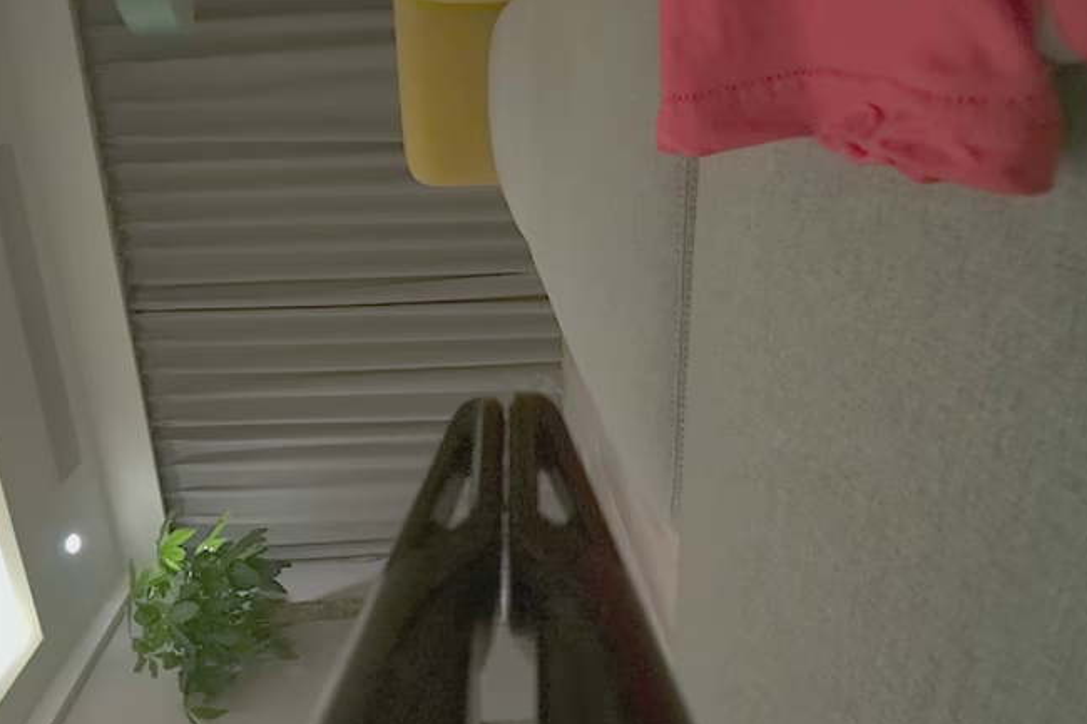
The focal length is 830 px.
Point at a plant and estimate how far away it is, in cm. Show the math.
Pixel: (209, 589)
Endpoints: (133, 629), (275, 615)
Apparent span = √((275 - 133)² + (629 - 615)²) = 143 px
Physical span ≈ 56.9 cm
Depth = focal length × physical span / apparent span = 830 × 56.9 / 143 = 330.3 cm
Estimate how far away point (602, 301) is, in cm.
73.5
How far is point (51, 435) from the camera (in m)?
3.744
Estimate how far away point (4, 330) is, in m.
3.375
